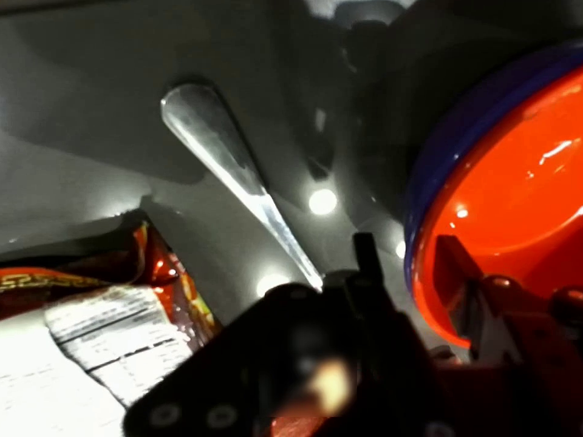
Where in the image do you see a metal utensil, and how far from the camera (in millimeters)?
(213,142), 168 millimeters

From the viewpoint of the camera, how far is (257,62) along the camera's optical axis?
15.5cm

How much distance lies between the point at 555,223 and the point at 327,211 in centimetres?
11.3

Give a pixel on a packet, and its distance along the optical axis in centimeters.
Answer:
[92, 357], 18.1 centimeters

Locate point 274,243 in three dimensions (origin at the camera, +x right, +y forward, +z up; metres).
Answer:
(-0.008, 0.205, -0.011)

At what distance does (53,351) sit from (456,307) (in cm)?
14.8

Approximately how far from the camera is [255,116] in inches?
6.55

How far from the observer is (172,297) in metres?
0.179

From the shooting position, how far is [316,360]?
0.120m

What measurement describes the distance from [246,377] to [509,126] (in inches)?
4.04

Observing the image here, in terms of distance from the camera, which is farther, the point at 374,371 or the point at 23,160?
the point at 23,160

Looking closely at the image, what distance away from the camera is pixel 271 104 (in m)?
0.165

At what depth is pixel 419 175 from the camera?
6.42 inches

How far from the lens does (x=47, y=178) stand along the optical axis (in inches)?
6.66

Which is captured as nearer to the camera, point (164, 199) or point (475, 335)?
point (475, 335)

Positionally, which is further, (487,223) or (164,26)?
(487,223)

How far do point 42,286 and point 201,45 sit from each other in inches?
4.35

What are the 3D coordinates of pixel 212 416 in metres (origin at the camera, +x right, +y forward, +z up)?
(-0.014, 0.083, -0.036)

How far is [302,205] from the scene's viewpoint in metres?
0.194
